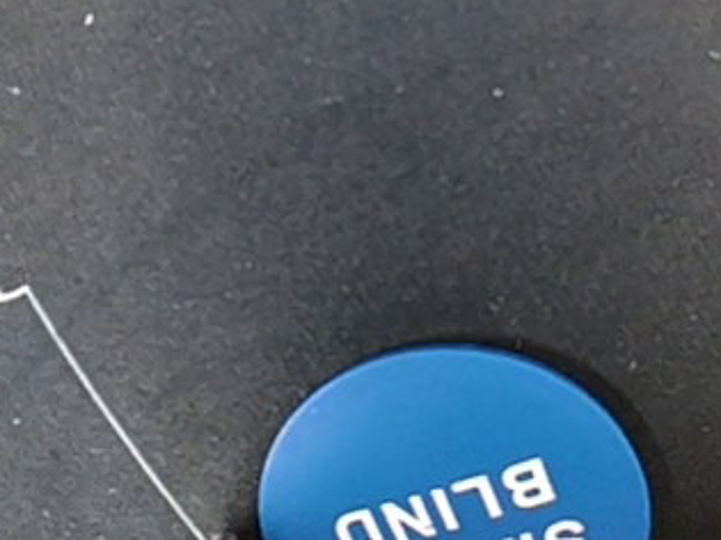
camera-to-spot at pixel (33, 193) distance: 4 inches
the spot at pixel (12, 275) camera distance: 4 inches
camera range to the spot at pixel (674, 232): 3 inches
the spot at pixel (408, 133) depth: 3 inches
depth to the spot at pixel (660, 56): 3 inches
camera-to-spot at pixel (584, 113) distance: 3 inches
